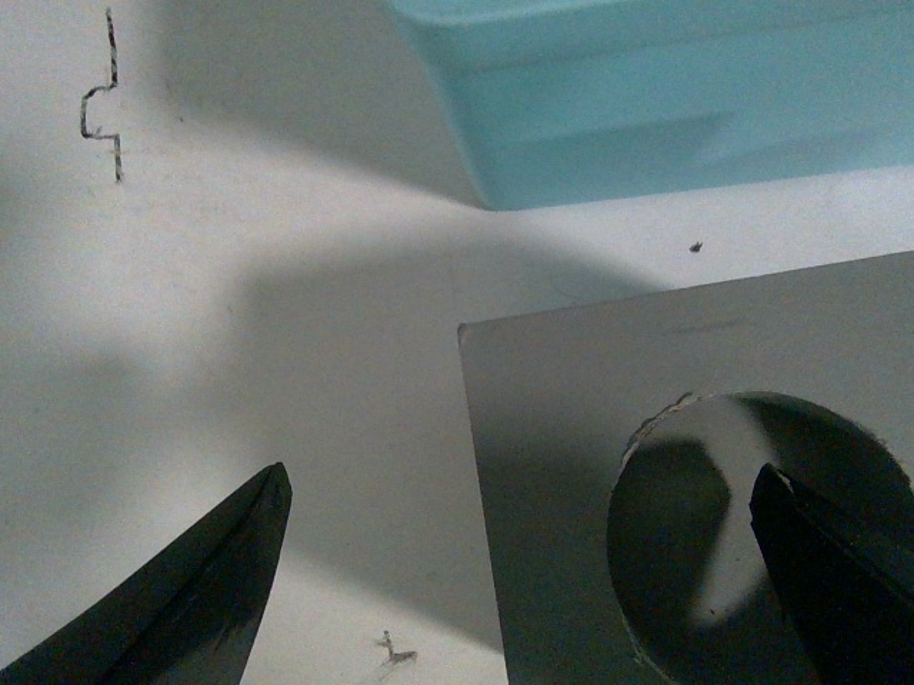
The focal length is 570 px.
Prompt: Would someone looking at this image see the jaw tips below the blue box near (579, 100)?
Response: yes

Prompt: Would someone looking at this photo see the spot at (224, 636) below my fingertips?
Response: yes

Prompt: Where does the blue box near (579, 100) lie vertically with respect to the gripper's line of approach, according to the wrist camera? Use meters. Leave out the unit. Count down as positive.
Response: -0.06

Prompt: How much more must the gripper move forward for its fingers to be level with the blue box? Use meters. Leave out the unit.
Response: 0.05

